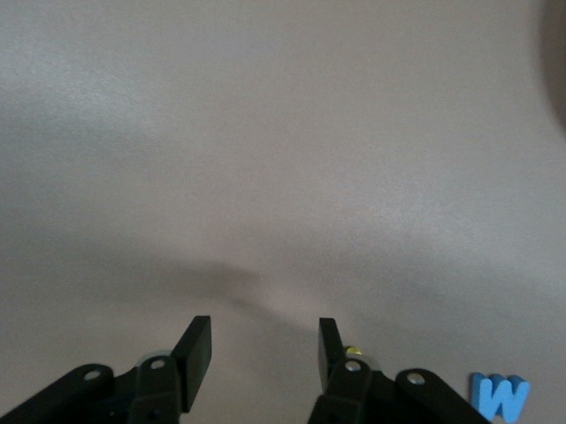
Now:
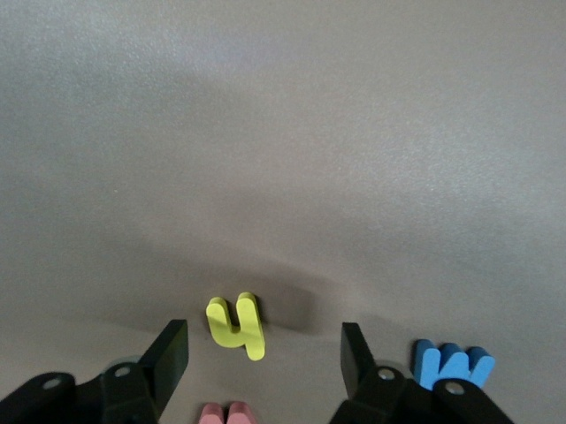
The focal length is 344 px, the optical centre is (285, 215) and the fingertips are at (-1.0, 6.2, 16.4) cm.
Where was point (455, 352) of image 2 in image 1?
[501, 380]
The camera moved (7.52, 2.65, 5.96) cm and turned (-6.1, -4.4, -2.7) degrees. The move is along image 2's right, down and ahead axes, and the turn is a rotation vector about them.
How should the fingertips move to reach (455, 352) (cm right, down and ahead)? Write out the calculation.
In image 1: (501, 380)
Lens distortion: small
Corrected for the turn = (501, 380) rotated by (6.1, 4.4, 2.7) degrees = (521, 354)
Parallax in x = 521 - 455 = 66 px
Pixels from centre = 521 - 285 = 236 px
Depth = (focal length * move right - pixels from centre * move ahead) / parallax = (344 * 7.52 - 236 * 5.96) / 66 = (2586.88 - 1406.56) / 66 = 1180.32 / 66 = 17.9 cm
Right of the camera = (x - centre x) * depth / focal length = (455 - 285) * 17.9 / 344 = 8.8 cm
Down from the camera = (y - centre y) * depth / focal length = (352 - 215) * 17.9 / 344 = 7.1 cm
From the fingertips = (right, down, depth) - fingertips = (8.8, 7.1, 17.9) - (-1.0, 6.2, 16.4) = (9.8, 0.9, 1.5) cm
Between the fingers? no
